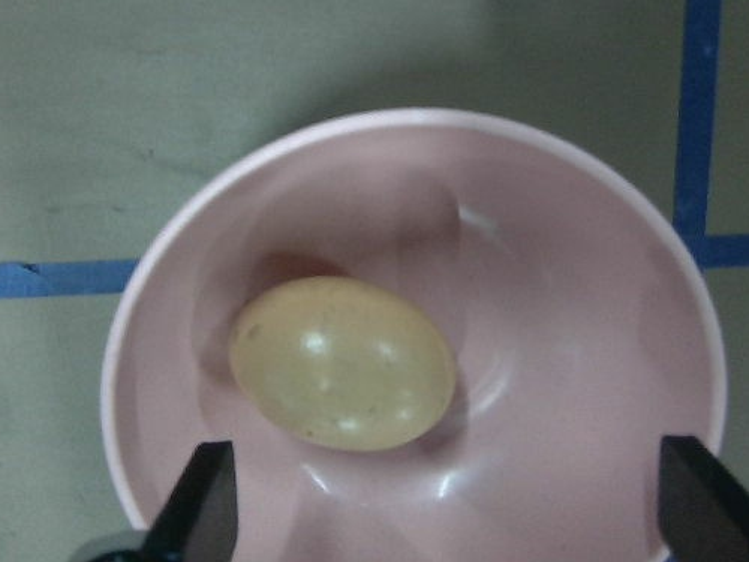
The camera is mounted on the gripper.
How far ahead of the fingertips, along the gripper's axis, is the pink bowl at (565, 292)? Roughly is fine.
1 inch

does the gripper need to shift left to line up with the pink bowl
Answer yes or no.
no

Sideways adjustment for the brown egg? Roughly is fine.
left 1 inch

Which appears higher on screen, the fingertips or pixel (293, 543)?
the fingertips

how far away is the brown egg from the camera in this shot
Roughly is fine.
7 inches

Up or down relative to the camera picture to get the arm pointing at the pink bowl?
up

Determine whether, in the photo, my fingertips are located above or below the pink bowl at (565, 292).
below

